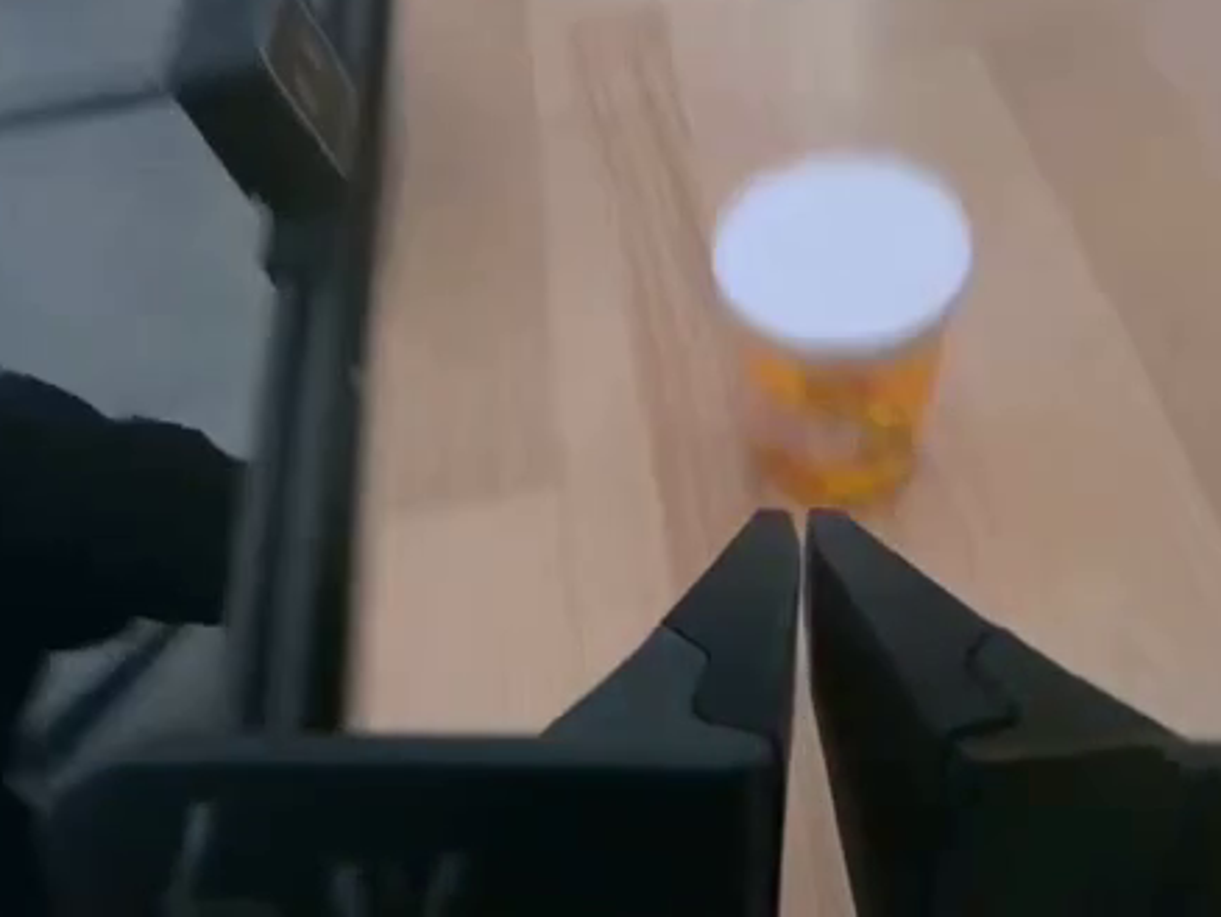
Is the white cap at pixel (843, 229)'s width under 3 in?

Yes.

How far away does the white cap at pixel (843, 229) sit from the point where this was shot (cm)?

Roughly 16.8 cm.

